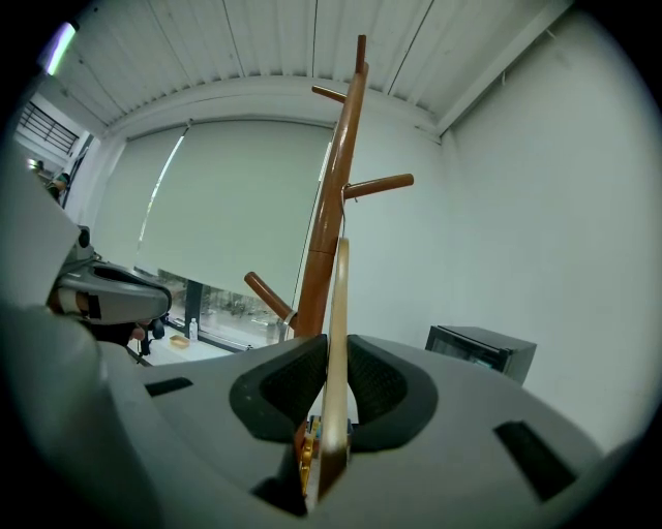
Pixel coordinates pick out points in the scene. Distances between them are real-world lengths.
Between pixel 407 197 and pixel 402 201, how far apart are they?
2.21 inches

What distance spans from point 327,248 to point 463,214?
1.30 metres

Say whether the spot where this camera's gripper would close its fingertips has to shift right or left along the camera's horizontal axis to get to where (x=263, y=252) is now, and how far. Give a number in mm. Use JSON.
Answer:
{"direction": "left", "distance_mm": 535}

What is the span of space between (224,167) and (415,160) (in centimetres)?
166.8

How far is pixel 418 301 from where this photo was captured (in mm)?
1011

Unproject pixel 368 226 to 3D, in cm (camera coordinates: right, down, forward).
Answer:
(22.8, -22.6, 99.8)

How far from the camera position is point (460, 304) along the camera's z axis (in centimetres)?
88.5

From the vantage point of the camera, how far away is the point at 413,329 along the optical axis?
0.99 m

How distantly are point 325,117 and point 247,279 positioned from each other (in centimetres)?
172.7

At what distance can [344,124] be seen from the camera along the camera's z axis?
19.5 centimetres

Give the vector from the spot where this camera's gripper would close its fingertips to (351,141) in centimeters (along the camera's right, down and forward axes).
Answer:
(3.2, -22.7, 8.6)

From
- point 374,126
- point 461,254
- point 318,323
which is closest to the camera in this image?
point 318,323

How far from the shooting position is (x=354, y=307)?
95.4 centimetres

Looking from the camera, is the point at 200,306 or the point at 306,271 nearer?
the point at 306,271

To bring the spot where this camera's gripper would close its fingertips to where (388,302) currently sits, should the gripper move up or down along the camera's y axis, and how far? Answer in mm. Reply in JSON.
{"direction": "down", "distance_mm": 218}

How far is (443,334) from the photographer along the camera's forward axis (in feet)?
1.90

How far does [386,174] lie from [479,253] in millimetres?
858

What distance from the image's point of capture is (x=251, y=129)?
1167 millimetres

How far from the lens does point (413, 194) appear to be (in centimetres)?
106.1

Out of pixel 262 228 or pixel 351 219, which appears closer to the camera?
pixel 351 219

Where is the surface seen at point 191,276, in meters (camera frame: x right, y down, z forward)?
(-1.197, 0.128, 1.048)

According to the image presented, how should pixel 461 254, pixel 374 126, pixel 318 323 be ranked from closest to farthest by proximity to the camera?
pixel 318 323 < pixel 461 254 < pixel 374 126

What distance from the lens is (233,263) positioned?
1103 mm

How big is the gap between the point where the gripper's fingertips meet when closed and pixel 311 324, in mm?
66

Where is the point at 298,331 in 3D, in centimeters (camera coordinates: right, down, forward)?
(-4.0, 8.0, 16.7)

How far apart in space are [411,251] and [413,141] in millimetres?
1033

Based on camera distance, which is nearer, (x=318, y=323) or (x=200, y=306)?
(x=318, y=323)
